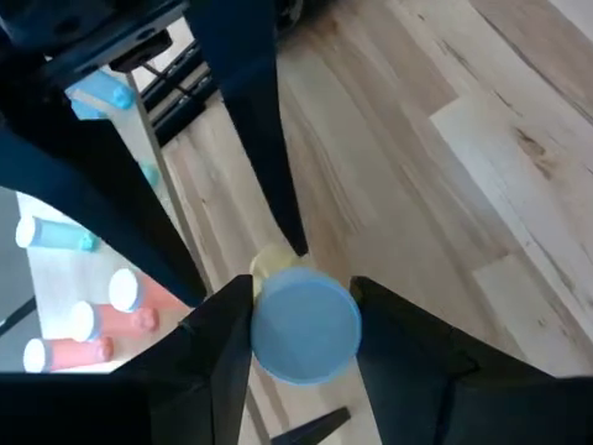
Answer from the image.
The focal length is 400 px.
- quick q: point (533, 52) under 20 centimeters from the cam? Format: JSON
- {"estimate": false}
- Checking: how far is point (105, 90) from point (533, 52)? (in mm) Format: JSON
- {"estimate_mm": 375}
